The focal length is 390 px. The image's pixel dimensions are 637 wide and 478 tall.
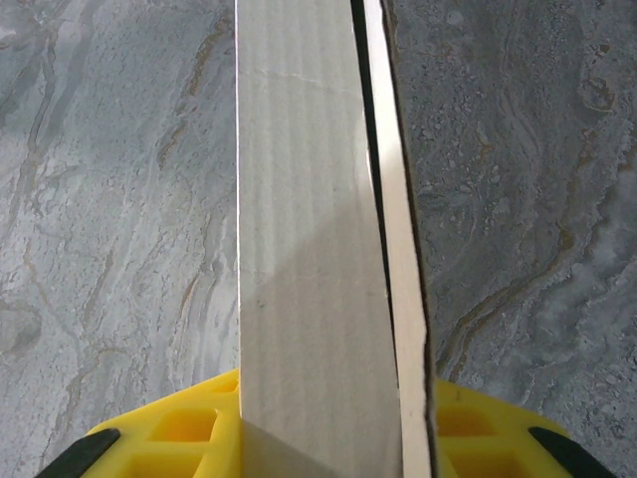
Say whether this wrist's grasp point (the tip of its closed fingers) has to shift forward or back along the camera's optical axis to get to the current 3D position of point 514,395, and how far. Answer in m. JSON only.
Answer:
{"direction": "forward", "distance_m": 0.085}

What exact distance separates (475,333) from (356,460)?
145 mm

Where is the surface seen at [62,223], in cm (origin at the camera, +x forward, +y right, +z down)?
(24.5, -16.4, -1.0)

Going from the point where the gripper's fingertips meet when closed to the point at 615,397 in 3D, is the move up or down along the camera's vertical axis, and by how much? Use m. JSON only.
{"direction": "down", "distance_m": 0.035}

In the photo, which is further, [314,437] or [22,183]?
[22,183]

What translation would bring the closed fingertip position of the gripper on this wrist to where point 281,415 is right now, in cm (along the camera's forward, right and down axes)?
(-2.9, -0.7, -0.6)

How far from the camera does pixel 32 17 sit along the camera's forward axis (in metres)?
0.304

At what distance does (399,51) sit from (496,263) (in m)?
0.141

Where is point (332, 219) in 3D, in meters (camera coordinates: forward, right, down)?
(0.073, 0.002, -0.004)

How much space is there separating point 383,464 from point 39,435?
23.2 centimetres

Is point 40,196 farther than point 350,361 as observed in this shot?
Yes

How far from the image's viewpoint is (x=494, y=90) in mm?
222

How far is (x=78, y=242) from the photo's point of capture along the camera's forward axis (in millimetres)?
239

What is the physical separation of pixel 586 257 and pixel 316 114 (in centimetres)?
17.4

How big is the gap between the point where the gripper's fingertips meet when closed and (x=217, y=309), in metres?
0.132

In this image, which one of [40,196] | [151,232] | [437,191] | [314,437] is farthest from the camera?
[40,196]

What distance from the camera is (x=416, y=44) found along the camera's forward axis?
239 millimetres

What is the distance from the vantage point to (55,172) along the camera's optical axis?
257mm

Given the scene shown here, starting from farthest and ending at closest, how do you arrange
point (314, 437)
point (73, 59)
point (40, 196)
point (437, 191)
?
point (73, 59) > point (40, 196) > point (437, 191) > point (314, 437)

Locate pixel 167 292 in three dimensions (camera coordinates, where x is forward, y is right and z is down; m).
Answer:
(0.220, -0.087, 0.030)

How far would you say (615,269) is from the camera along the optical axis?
0.609ft

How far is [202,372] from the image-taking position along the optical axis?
20.5cm

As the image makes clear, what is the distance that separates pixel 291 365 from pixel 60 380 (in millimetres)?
214

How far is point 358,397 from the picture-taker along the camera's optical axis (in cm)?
6.4

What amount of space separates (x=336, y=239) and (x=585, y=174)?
0.620 feet

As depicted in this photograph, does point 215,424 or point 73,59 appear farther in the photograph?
point 73,59

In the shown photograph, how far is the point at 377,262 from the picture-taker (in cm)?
7.1
